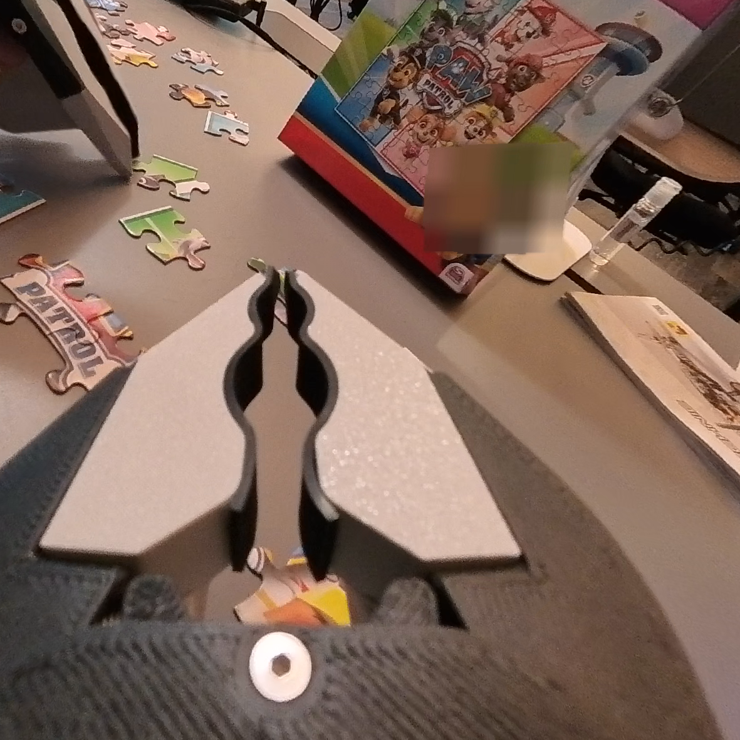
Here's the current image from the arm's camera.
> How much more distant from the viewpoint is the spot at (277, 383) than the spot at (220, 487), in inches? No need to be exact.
6 inches
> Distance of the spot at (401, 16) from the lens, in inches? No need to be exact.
13 inches
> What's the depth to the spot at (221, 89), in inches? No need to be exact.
16 inches
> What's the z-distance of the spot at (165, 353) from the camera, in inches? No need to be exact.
4 inches
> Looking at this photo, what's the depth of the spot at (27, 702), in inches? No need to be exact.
2 inches
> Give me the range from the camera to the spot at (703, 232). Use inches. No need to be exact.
74 inches
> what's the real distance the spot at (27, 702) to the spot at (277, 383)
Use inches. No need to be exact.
7 inches
